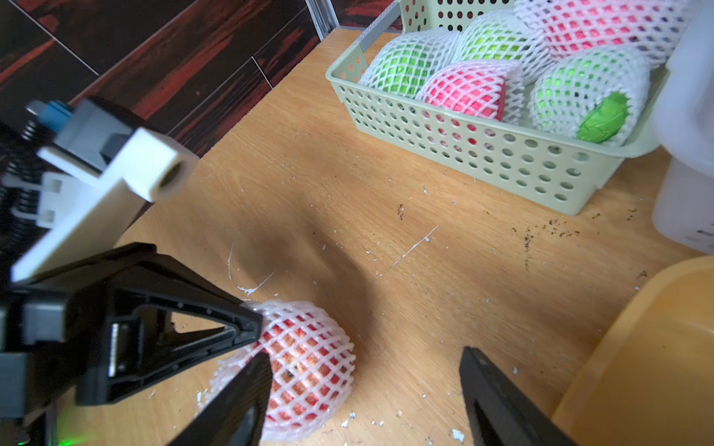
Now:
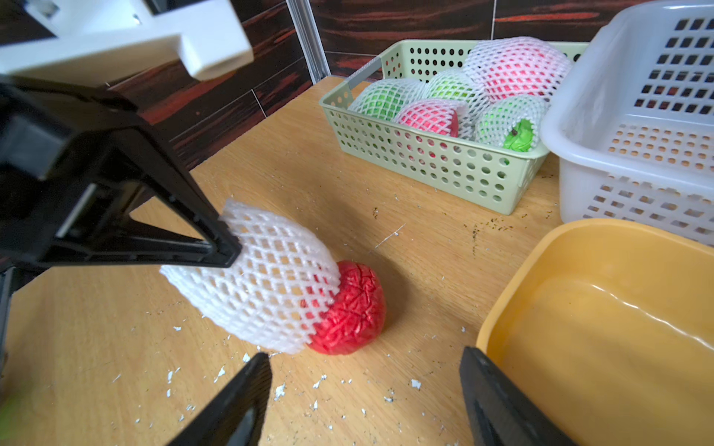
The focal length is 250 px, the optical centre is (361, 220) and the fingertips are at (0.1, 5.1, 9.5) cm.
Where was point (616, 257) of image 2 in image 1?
out of view
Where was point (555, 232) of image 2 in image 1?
[669, 273]
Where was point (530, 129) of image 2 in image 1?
[623, 105]
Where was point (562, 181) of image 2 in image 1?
[667, 184]
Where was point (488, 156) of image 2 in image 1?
[557, 149]
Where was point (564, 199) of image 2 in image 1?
[664, 207]
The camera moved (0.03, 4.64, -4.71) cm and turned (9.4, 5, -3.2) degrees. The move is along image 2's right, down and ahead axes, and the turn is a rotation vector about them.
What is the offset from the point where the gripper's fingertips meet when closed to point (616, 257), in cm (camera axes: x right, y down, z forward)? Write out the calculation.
In image 1: out of view, so can't triangulate
Estimated depth ~ 17.9 cm
Right of the camera ~ 18.3 cm
Down from the camera ~ 2.5 cm
From the fingertips = (right, down, depth) - fingertips = (18.3, 2.5, 17.9) - (0.1, 5.1, 9.5) = (18.2, -2.6, 8.4) cm
Between the fingers? no
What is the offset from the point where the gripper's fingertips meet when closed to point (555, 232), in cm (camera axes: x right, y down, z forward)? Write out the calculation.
In image 1: (669, 273)
Lens distortion: small
Corrected for the turn = (669, 273) rotated by (-9.4, -5, 3.2) degrees = (629, 326)
Disparity in y = 326 - 232 = 94 px
Pixels from centre = 326 - 220 = 106 px
Depth = (focal length * move down - pixels from centre * move ahead) / disparity = (250 * 4.64 - 106 * (-4.71)) / 94 = (1160 - (-499.26)) / 94 = 1659.26 / 94 = 17.7 cm
Right of the camera = (x - centre x) * depth / focal length = (555 - 361) * 17.7 / 250 = 13.7 cm
Down from the camera = (y - centre y) * depth / focal length = (232 - 220) * 17.7 / 250 = 0.8 cm
From the fingertips = (right, down, depth) - fingertips = (13.7, 0.8, 17.7) - (0.1, 5.1, 9.5) = (13.6, -4.3, 8.2) cm
Between the fingers? no
